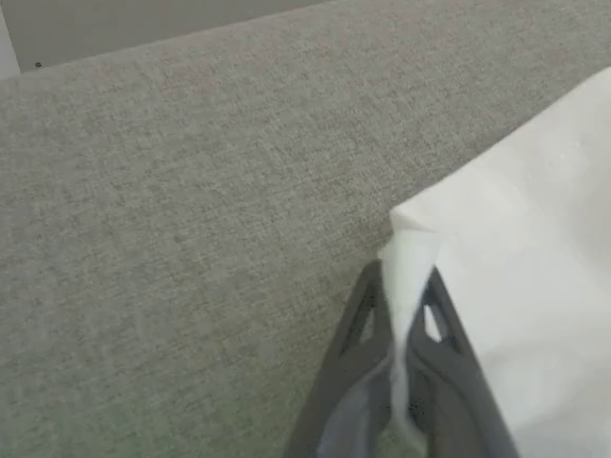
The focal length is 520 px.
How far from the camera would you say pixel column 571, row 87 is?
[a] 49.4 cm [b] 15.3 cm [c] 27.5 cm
b
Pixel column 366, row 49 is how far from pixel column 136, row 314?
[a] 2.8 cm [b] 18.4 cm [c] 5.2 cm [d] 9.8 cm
d
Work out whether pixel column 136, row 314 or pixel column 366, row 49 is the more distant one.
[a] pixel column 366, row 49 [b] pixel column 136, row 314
a
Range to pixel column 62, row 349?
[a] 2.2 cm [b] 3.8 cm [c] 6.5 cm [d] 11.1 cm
d
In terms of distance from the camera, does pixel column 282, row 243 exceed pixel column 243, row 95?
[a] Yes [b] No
b
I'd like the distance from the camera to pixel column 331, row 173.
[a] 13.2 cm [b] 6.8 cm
a
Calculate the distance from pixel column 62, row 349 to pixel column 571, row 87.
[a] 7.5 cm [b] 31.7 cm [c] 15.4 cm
c
